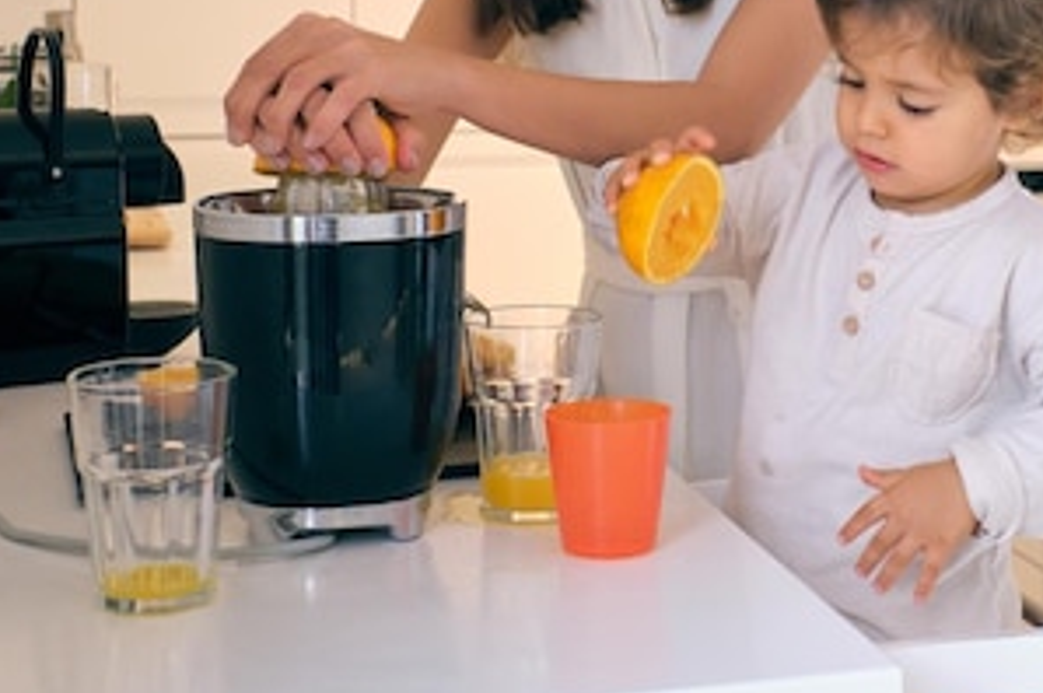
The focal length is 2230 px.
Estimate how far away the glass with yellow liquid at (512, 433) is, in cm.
118.3
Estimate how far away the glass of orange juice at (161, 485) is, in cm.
99.6
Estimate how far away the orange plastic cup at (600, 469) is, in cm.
107.3
